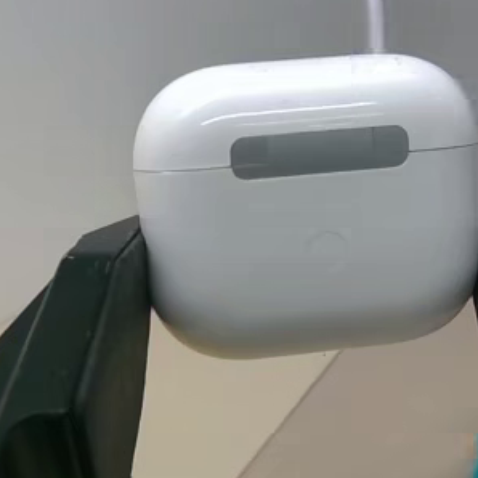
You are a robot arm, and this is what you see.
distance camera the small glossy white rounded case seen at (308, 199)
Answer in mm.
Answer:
Somewhere near 88 millimetres.
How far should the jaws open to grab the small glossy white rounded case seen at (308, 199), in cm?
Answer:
4.8 centimetres wide.
